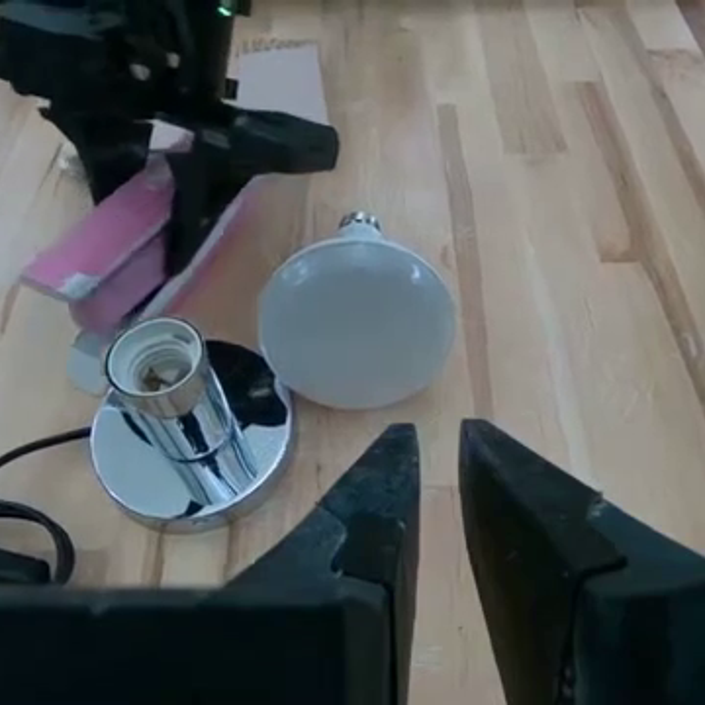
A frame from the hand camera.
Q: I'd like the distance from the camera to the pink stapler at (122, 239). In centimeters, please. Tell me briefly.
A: The camera is separated from the pink stapler at (122, 239) by 31.2 centimeters.
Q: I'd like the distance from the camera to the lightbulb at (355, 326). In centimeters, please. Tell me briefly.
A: The camera is separated from the lightbulb at (355, 326) by 30.0 centimeters.
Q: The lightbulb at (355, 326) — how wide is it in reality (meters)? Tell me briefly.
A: The real-world width of the lightbulb at (355, 326) is close to 0.089 meters.
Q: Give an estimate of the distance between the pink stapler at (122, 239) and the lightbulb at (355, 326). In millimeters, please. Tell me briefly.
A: The estimated distance from the lightbulb at (355, 326) to the pink stapler at (122, 239) is 122 millimeters.
